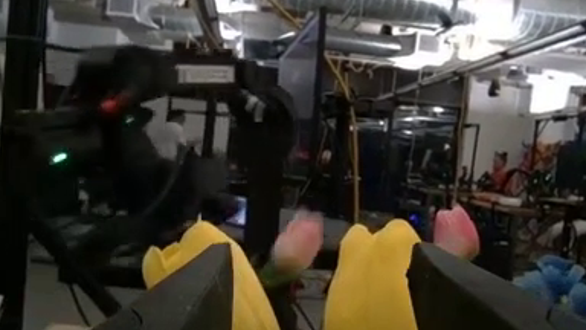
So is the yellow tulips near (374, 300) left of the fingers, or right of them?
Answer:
To center on the yellow tulips near (374, 300), the arm must translate right.
